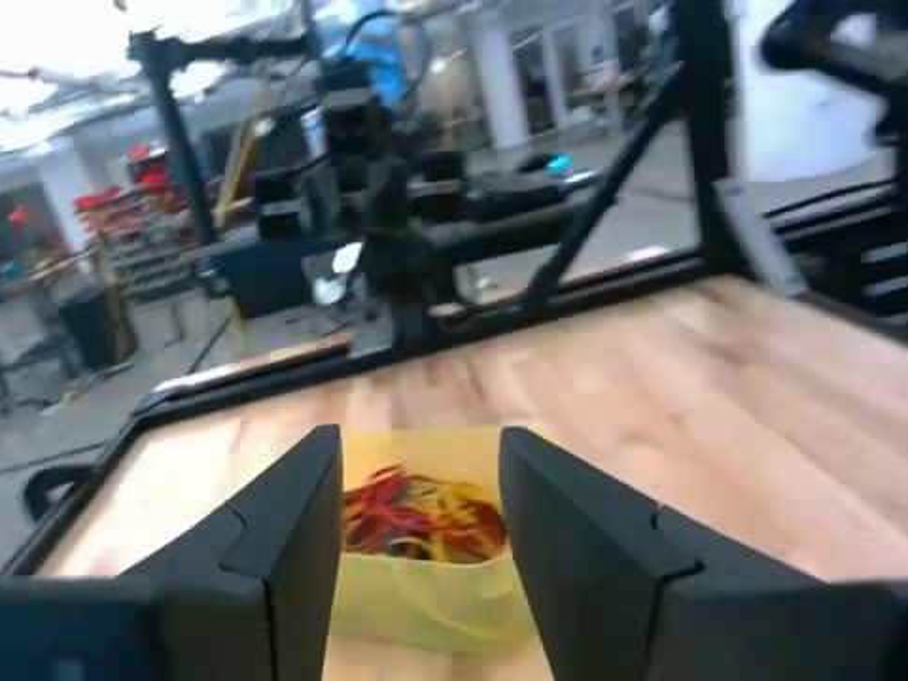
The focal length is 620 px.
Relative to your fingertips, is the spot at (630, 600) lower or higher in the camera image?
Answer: Lower
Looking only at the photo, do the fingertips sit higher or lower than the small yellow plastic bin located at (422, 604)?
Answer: Higher
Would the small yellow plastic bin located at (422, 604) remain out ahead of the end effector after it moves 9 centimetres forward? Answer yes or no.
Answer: Yes
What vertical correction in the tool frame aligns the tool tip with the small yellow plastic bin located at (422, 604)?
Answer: Down 17.0 centimetres
